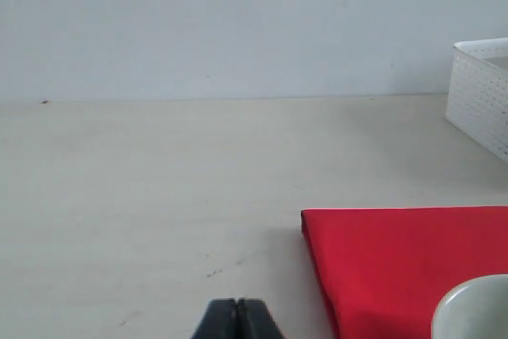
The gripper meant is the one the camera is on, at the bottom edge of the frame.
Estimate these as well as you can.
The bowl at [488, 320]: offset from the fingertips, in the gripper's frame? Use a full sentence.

The TCP reaches the bowl at [488, 320] after a tool-frame translation of 14.9 cm right, 9.0 cm down and 14.1 cm forward.

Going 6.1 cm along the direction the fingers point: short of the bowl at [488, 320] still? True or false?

True

